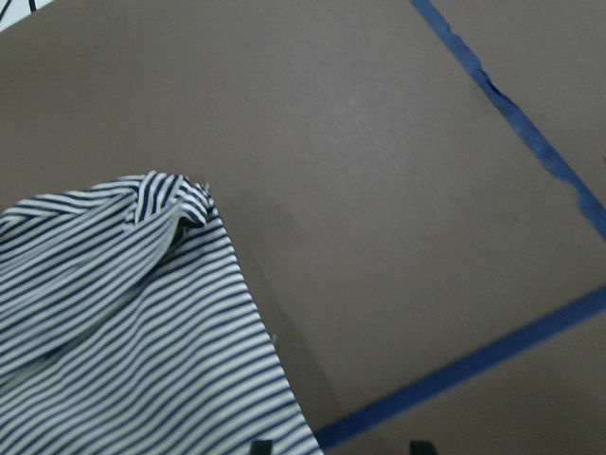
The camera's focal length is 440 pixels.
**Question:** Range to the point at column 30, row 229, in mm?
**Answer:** 288

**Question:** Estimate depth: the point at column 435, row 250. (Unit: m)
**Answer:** 0.230

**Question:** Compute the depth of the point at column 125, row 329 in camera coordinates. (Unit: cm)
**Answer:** 24.3

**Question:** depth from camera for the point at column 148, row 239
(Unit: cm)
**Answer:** 25.6

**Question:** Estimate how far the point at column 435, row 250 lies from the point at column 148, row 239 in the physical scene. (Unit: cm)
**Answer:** 16.2

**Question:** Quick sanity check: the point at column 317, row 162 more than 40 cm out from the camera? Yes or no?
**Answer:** no

